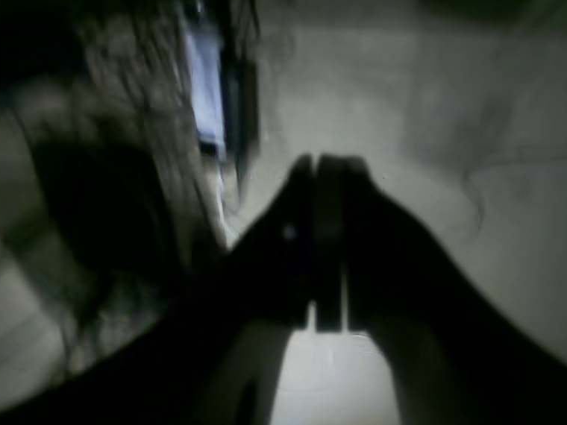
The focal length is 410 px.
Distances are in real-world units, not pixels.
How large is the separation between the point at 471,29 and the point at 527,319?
5.81 inches

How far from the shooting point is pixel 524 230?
0.571 feet

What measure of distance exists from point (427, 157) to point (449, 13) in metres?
0.056

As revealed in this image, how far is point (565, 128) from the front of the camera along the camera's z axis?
5.84 inches

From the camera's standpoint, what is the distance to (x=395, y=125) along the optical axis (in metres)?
0.163

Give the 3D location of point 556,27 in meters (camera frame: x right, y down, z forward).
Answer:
(0.096, -0.065, 0.132)

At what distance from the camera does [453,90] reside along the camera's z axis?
0.151m

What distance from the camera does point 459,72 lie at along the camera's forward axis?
0.483 feet

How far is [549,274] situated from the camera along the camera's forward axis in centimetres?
18.3

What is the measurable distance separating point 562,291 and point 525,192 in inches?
2.42

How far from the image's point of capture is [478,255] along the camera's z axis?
0.186 m

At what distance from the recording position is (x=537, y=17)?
0.433ft

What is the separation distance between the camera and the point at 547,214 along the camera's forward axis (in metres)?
0.168

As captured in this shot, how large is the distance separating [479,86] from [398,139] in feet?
0.121

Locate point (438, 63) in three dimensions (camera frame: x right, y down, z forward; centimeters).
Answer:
(5.8, -5.6, 14.7)

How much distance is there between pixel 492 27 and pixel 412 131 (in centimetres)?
4.7

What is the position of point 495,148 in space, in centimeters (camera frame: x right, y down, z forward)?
(8.7, -2.7, 15.8)
